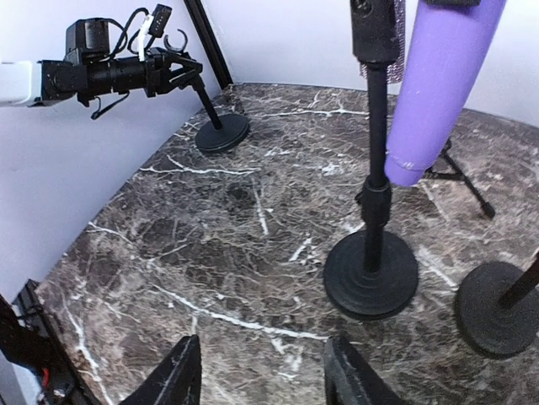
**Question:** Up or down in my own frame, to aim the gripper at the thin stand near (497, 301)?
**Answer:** down

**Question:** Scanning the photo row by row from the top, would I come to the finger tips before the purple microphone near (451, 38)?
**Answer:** No.

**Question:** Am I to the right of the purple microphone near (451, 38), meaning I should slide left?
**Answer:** No.

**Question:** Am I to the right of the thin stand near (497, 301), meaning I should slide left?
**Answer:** No.

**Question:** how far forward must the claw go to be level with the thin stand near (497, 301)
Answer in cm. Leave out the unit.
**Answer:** 8.9

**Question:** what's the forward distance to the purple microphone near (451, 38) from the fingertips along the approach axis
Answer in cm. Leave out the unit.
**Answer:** 3.2

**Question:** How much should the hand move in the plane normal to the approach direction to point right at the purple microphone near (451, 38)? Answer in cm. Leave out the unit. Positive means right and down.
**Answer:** 6.7, -10.7

